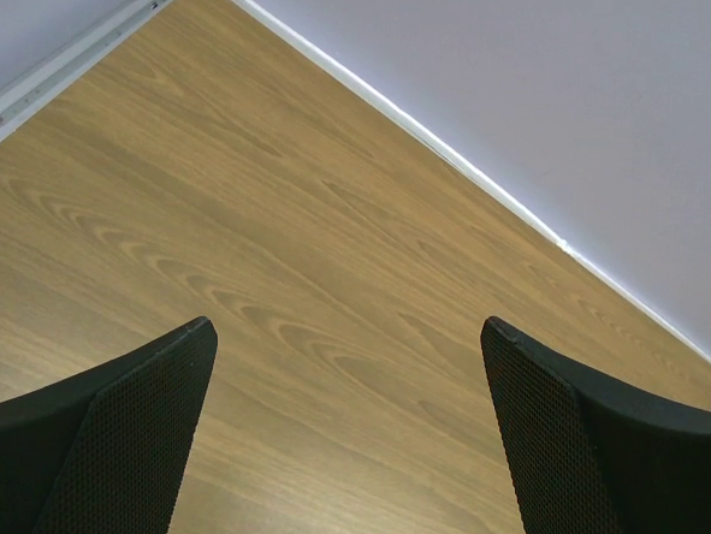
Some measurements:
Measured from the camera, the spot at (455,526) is 41.4cm away.
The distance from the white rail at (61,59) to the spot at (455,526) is 54.7cm.
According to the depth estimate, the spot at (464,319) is 51.5cm from the camera.
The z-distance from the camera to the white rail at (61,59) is 42.5cm.
